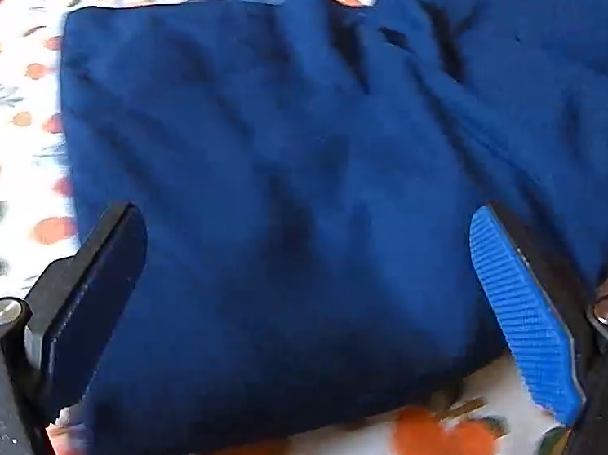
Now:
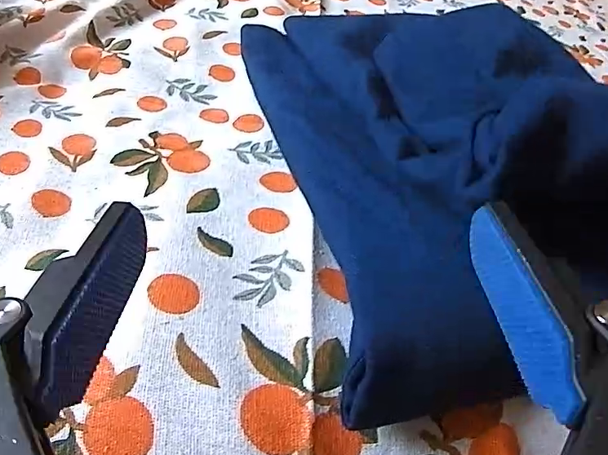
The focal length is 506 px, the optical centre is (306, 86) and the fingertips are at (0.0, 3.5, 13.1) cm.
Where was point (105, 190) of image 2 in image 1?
out of view
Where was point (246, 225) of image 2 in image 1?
[30, 238]
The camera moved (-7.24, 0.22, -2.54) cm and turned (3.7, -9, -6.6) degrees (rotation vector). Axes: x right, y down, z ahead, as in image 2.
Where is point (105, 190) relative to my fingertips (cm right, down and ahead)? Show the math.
Same point in image 1: out of view, so can't triangulate
Depth by eye ≈ 23.3 cm
Right of the camera ≈ -9.9 cm
Down from the camera ≈ 5.1 cm
From the fingertips = (right, down, depth) − fingertips = (-9.9, 5.1, 23.3) − (0.0, 3.5, 13.1) = (-9.9, 1.6, 10.2) cm
If I closed now, would that point be between the fingertips? no
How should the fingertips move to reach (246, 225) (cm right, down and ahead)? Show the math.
Same point in image 1: (30, 238)
Lens distortion: too large to triangulate
Depth by eye ≈ 23.1 cm
Right of the camera ≈ -2.8 cm
Down from the camera ≈ 6.5 cm
From the fingertips = (right, down, depth) − fingertips = (-2.8, 6.5, 23.1) − (0.0, 3.5, 13.1) = (-2.8, 3.0, 10.0) cm
If I closed now, would that point be between the fingertips? no
